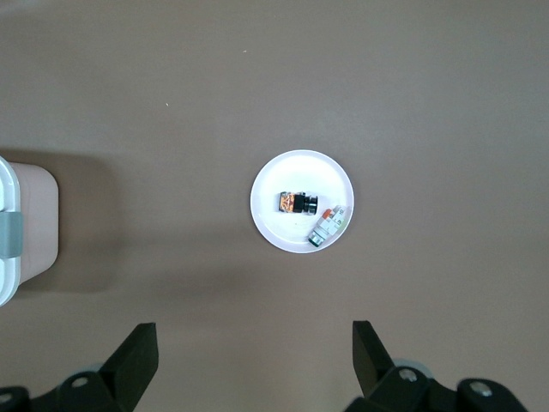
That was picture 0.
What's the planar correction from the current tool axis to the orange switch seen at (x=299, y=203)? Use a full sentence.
To face the orange switch seen at (x=299, y=203) head-on, the hand should translate 0.054 m right and 0.018 m up.
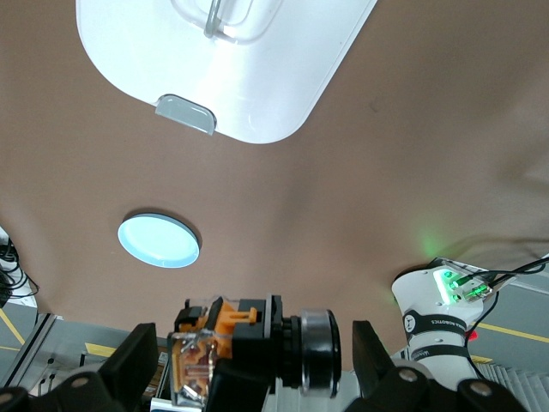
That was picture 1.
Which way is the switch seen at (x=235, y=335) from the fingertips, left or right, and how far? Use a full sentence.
To line the gripper up with the switch seen at (x=235, y=335), it needs to move 0.015 m left.
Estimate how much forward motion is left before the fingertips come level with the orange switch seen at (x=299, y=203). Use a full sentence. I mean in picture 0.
Along the tool axis, the orange switch seen at (x=299, y=203) sits beyond the tool tip by 0.426 m.
